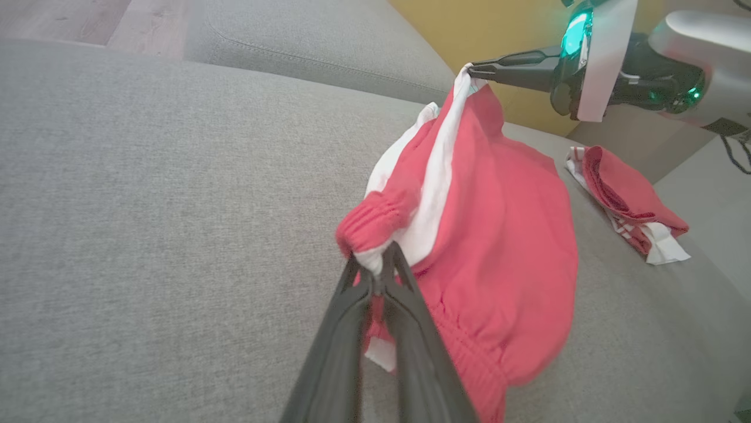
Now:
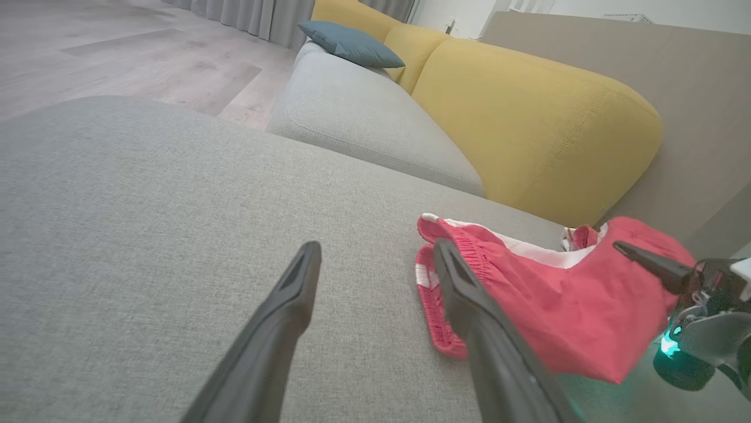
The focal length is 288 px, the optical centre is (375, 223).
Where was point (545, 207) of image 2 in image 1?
[532, 113]
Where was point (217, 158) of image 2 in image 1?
[123, 132]
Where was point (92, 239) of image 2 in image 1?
out of view
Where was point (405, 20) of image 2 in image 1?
out of view
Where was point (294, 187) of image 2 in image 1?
[254, 159]
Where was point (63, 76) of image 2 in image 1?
out of view
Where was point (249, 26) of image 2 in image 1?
out of view
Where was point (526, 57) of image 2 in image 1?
out of view
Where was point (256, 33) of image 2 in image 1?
out of view
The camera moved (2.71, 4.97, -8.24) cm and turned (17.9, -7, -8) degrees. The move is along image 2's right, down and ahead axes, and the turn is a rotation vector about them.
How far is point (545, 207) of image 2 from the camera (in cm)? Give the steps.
Same point in image 1: (532, 113)
Lens distortion: small
Without the rotation = (532, 113) rotated by (-17.9, 7, 8) degrees = (579, 228)
Shift in x = 579 - 545 = 34 px
Pixels from centre = 579 - 375 = 204 px
Depth = (focal length * move right - pixels from centre * move ahead) / shift = (288 * 2.71 - 204 * (-8.24)) / 34 = (780.48 - (-1680.96)) / 34 = 2461.44 / 34 = 72.4 cm
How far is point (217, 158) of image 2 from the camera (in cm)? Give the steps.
Same point in image 1: (123, 132)
Lens distortion: too large to triangulate
Depth by eye ~ 30.3 cm
